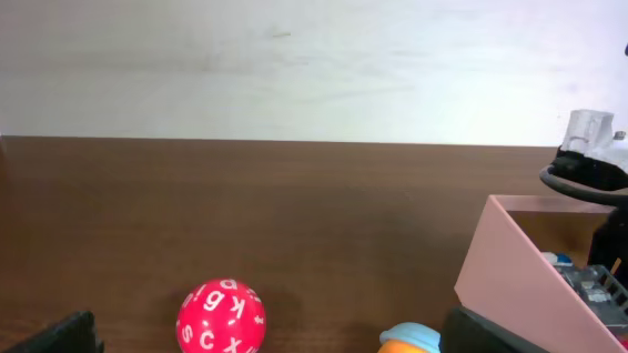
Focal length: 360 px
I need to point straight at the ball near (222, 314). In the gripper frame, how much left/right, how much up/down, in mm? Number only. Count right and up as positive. (-34, -101)
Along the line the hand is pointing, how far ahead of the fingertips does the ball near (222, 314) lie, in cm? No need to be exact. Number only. 11
